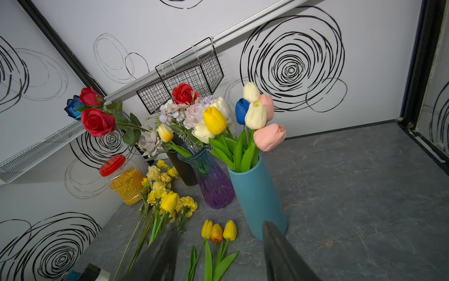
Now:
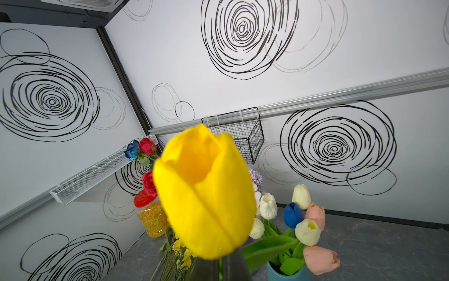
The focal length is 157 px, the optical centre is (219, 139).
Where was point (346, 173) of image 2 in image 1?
[305, 94]
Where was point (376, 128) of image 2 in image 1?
[326, 36]
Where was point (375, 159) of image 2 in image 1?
[328, 71]
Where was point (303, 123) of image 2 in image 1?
[259, 48]
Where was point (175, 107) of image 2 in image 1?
[126, 63]
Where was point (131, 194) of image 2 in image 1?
[98, 169]
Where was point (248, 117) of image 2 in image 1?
[203, 52]
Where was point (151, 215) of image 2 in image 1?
[122, 182]
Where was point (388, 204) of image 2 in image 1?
[342, 115]
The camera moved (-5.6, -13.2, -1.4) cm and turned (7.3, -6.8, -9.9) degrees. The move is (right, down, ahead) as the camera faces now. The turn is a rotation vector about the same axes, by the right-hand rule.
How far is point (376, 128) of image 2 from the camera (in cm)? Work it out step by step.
Same point in image 1: (326, 36)
Lens distortion: small, but non-square pixels can throw off triangulation
Depth by eye ≈ 46.5 cm
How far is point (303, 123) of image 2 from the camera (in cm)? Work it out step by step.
Same point in image 1: (259, 48)
Lens distortion: small, but non-square pixels can throw off triangulation
Depth by eye ≈ 55.4 cm
